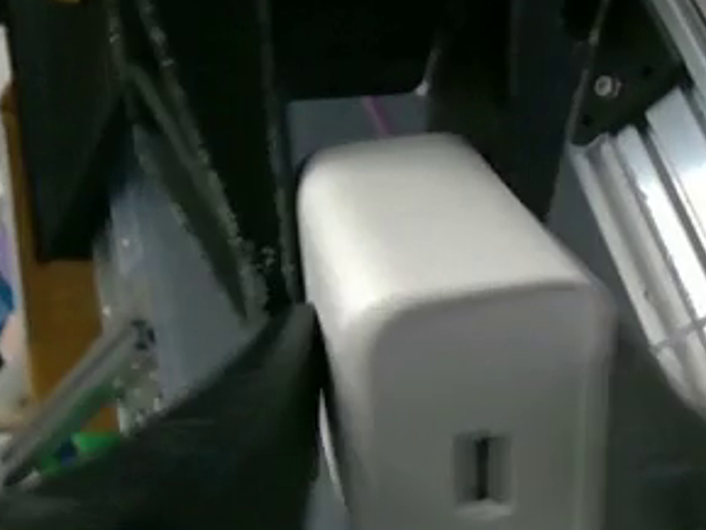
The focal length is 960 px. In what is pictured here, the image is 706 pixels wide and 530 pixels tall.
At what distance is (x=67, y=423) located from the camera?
867 millimetres

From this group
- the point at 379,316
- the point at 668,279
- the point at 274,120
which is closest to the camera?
the point at 379,316

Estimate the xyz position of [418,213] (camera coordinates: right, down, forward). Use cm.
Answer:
(0.9, -0.7, 13.1)

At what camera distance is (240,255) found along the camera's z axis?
15.7cm

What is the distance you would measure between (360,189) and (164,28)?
0.117 ft

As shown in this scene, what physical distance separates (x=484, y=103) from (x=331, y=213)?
0.129 feet

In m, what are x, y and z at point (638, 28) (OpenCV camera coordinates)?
(0.139, -0.116, 0.450)

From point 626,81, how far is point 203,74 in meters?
0.351

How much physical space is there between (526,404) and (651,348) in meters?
0.343

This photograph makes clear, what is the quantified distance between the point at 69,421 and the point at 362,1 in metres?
0.751

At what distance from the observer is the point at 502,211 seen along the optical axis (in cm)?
13.0

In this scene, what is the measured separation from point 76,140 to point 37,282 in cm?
23.9

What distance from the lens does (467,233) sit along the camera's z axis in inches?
4.93

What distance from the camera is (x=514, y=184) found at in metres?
0.161

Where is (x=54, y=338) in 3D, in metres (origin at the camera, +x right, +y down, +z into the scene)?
(-0.308, 0.075, 1.064)

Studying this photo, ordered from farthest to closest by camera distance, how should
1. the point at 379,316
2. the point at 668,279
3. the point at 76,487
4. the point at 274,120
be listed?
the point at 668,279 > the point at 274,120 > the point at 379,316 > the point at 76,487

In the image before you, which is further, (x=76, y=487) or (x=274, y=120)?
(x=274, y=120)

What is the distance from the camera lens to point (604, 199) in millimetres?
469

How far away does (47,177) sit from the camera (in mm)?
957

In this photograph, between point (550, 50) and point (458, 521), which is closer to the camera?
point (458, 521)

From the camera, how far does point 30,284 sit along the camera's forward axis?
1074 mm

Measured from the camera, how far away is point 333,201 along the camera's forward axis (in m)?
0.142

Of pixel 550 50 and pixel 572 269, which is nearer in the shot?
pixel 572 269
